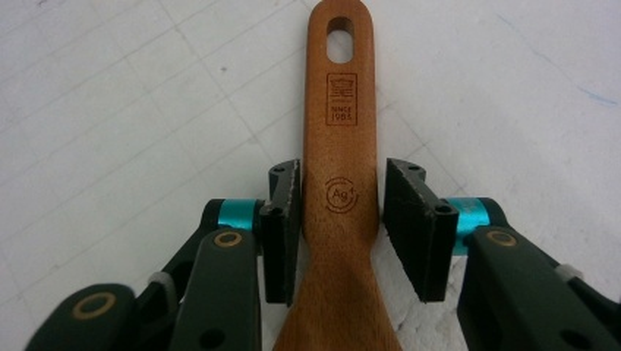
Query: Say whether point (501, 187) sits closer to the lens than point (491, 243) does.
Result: no
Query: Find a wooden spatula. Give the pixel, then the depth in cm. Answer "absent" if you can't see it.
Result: (340, 146), 10.7 cm
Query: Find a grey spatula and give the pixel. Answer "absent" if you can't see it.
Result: absent
